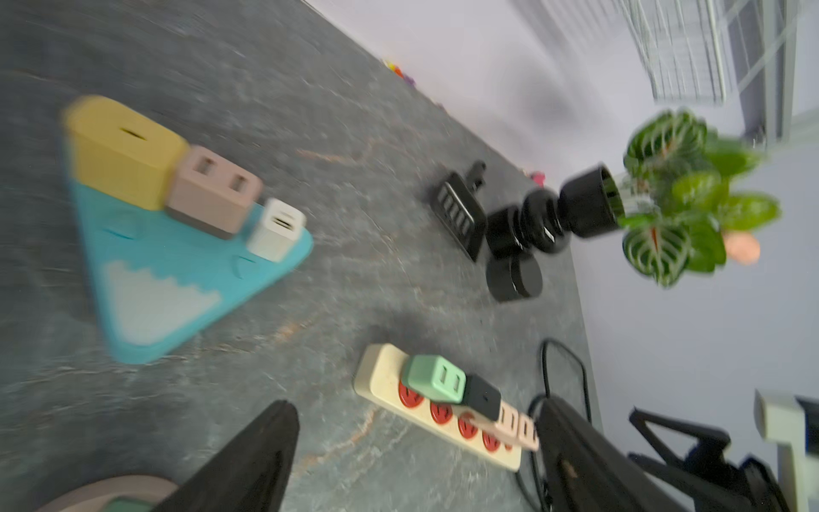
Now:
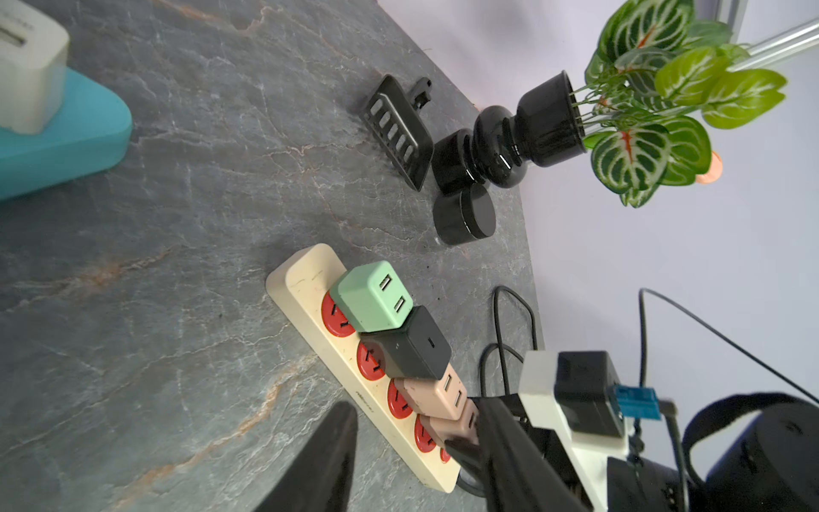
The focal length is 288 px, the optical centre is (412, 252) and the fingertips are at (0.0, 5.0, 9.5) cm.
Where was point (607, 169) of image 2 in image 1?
[636, 254]
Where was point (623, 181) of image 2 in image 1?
[650, 266]
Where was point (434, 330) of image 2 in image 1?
[486, 387]
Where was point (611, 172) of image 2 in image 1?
[640, 257]
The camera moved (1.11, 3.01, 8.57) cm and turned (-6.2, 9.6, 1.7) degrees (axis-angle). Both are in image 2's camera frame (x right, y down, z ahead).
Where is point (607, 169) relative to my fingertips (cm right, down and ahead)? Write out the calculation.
Same point in image 1: (636, 254)
Lens distortion: small, but non-square pixels can throw off triangulation
Estimated depth ≈ 25.7 cm
Right of the camera ≈ 17.3 cm
Down from the camera ≈ -6.9 cm
Offset = (right, down, depth) - fingertips = (17.3, -6.9, 25.7) - (0.0, 5.0, 9.5) = (17.3, -11.9, 16.2) cm
Between the fingers? no
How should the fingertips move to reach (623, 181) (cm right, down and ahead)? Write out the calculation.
Same point in image 1: (650, 266)
Lens distortion: small, but non-square pixels can throw off triangulation
Estimated depth ≈ 24.8 cm
Right of the camera ≈ 18.1 cm
Down from the camera ≈ -5.7 cm
Offset = (right, down, depth) - fingertips = (18.1, -5.7, 24.8) - (0.0, 5.0, 9.5) = (18.1, -10.7, 15.3) cm
Between the fingers? no
